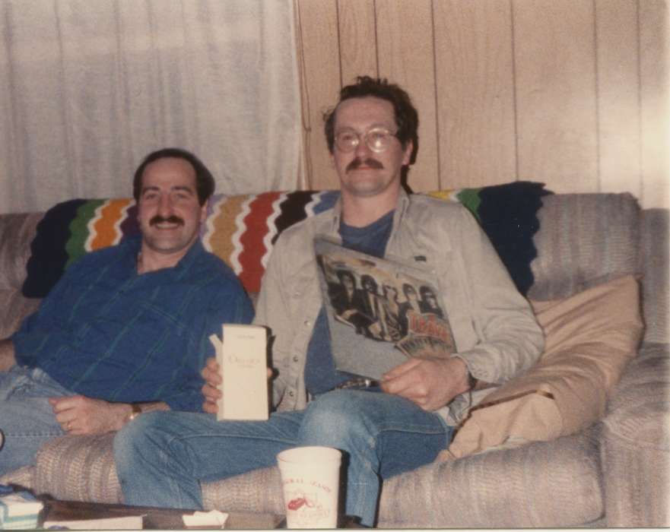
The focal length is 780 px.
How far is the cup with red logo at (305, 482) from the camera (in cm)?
106.6
